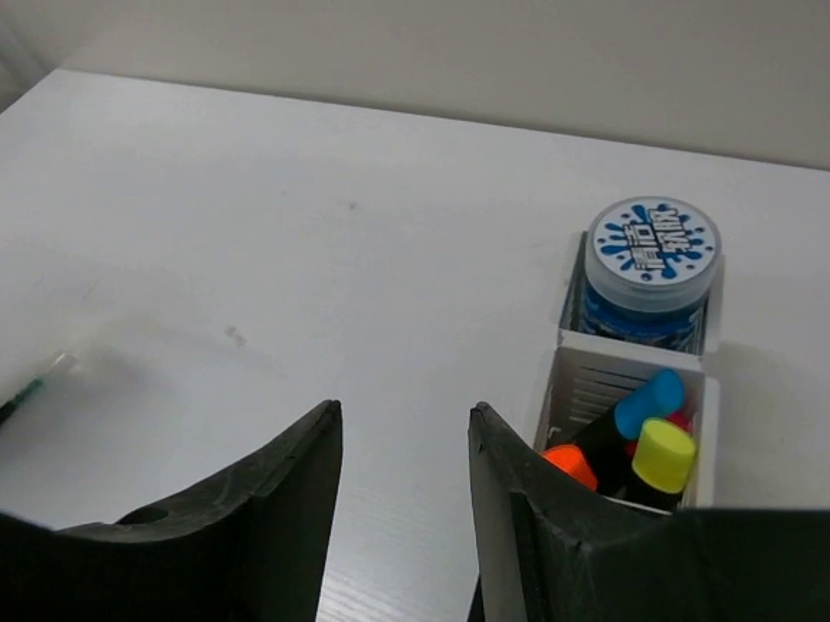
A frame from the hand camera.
Measured left/right from the fingertips, the yellow cap located at column 666, row 449 sits 11.6 cm right.
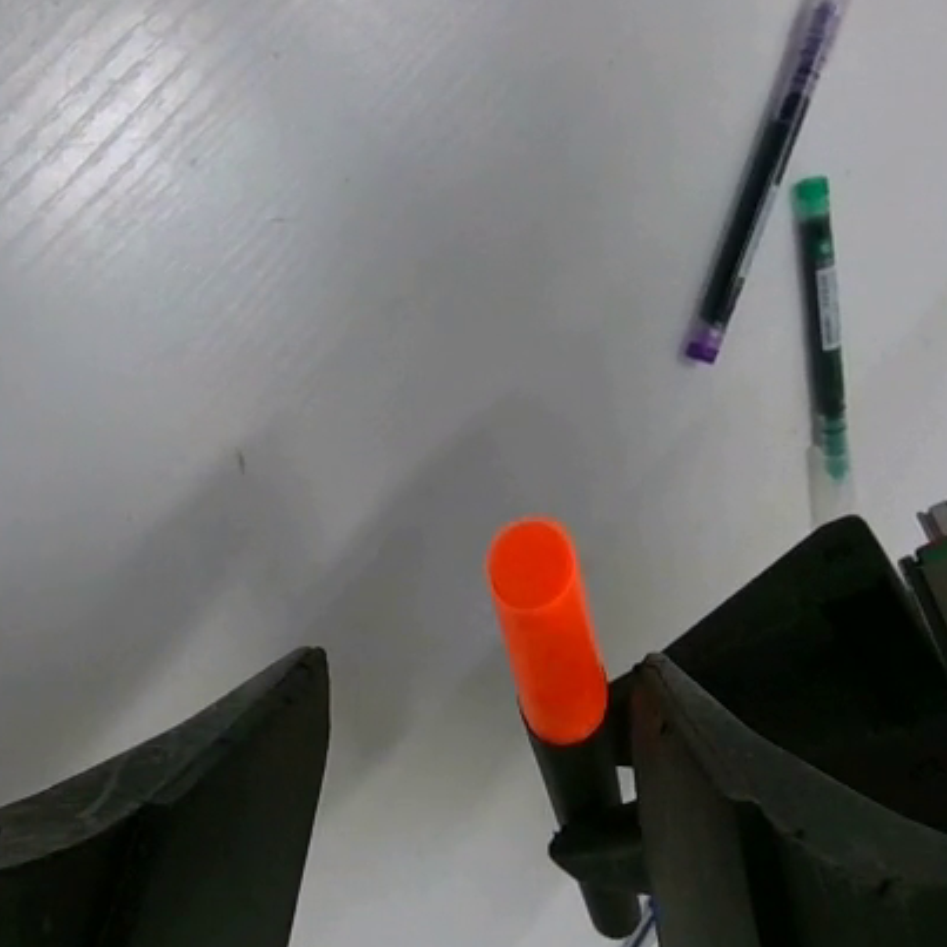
Measured left/right from the fingertips, the orange-capped highlighter located at column 529, row 560 sits 0.9 cm right.
